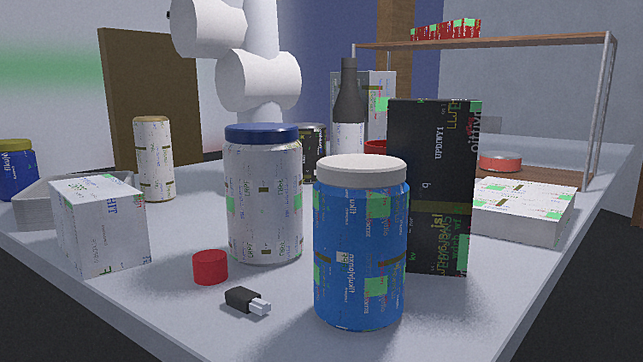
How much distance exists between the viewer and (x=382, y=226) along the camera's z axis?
1.013 ft

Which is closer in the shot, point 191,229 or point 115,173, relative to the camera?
point 191,229

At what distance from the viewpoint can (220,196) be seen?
733mm

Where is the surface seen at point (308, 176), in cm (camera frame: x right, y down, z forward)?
(-2.5, -0.8, 80.7)

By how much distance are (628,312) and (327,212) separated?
82.15 inches

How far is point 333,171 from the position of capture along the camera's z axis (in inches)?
12.14

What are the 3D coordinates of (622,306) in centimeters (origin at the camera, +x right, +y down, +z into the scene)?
(136.1, 56.8, 185.8)

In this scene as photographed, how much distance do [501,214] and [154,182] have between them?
1.686ft

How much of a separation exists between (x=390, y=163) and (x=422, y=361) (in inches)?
5.74

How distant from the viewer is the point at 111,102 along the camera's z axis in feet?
8.675

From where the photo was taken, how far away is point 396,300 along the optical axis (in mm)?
333

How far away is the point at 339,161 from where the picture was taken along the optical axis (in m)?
0.332

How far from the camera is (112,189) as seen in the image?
0.464m

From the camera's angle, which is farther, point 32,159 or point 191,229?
point 32,159

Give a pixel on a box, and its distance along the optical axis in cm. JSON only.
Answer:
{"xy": [100, 224], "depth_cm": 42.9}

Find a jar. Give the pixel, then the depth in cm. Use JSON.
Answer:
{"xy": [360, 240], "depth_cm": 30.9}

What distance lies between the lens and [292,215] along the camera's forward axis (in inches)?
17.75

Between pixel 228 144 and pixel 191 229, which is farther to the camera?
pixel 191 229

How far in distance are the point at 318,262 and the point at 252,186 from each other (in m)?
0.129

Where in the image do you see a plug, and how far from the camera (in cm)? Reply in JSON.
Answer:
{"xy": [246, 300], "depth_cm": 35.9}
